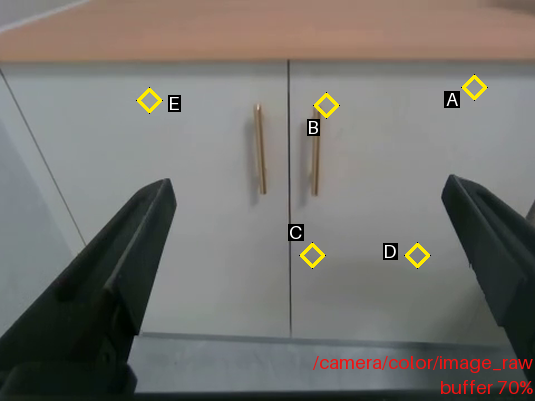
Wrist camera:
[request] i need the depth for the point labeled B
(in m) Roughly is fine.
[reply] About 0.51 meters.
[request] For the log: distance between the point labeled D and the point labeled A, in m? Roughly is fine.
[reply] Roughly 0.34 meters.
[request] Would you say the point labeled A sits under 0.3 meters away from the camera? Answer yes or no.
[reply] no
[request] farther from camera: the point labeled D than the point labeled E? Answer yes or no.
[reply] yes
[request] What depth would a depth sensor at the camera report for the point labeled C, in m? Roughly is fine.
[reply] About 0.72 meters.
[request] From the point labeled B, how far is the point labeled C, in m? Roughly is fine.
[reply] Roughly 0.32 meters.
